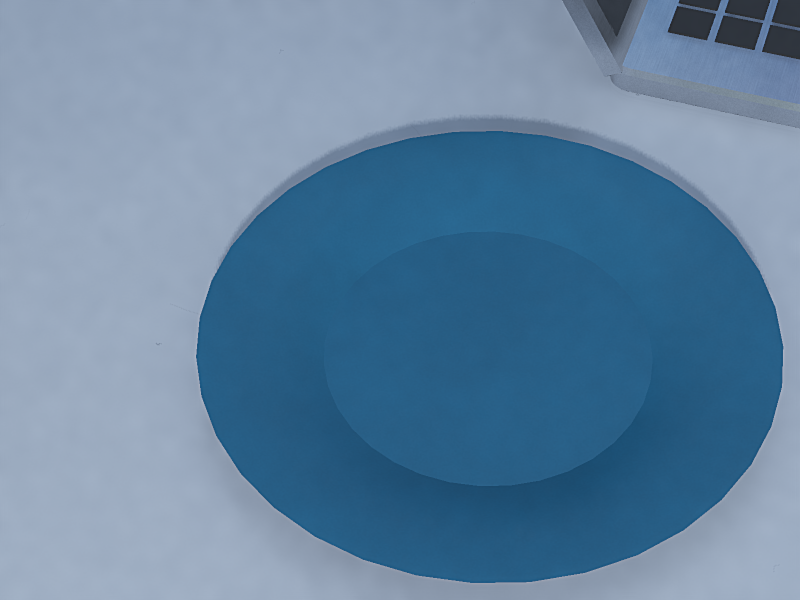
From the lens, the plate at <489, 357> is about 587 mm away.
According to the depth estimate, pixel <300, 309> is 597 mm from the camera.
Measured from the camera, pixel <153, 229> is 635 mm away.
